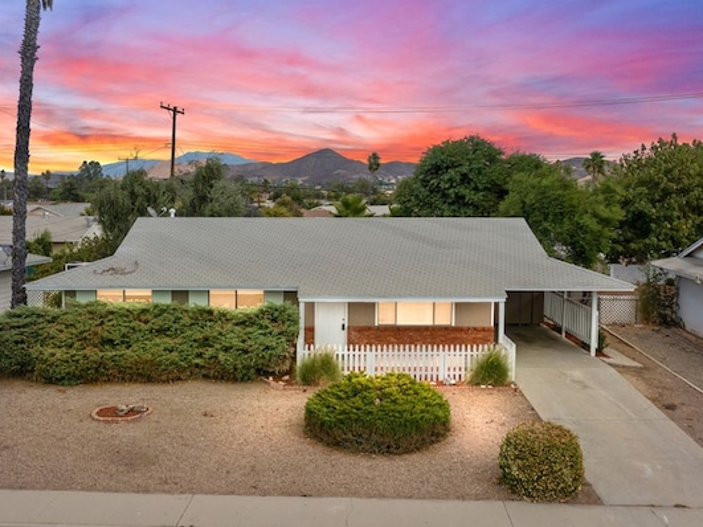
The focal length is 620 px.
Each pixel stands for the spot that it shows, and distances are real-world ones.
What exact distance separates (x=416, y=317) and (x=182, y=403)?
7.25 metres

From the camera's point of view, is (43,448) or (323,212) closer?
(43,448)

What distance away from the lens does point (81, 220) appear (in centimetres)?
5024

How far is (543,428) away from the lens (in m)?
10.0

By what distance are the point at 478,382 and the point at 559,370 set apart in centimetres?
298

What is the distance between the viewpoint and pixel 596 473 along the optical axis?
10.6m

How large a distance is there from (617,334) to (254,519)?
18.3m

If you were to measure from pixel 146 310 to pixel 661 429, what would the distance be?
12.4 m

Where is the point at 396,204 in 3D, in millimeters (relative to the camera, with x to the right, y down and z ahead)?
(3582, -4690, 49639)

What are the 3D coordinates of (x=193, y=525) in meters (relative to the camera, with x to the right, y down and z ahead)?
(-2.19, 3.63, 8.56)

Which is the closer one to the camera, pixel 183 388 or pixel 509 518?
pixel 509 518

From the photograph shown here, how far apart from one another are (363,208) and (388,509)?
30.4 m

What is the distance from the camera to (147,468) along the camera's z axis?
34.6 feet

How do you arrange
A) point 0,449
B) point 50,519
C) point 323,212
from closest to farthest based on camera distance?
point 50,519
point 0,449
point 323,212

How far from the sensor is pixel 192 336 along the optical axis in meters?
16.0

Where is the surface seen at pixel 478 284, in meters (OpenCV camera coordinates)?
(3.70, 0.60, 18.14)

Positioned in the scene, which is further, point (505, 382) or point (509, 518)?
point (505, 382)

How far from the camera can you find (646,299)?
2500 cm

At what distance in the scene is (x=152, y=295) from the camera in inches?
722

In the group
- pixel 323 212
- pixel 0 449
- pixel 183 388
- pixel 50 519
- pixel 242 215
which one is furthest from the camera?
pixel 323 212

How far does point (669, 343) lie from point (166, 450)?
1794 centimetres

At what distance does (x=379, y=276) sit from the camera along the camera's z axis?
61.7ft

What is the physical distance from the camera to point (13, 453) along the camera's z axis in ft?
36.3
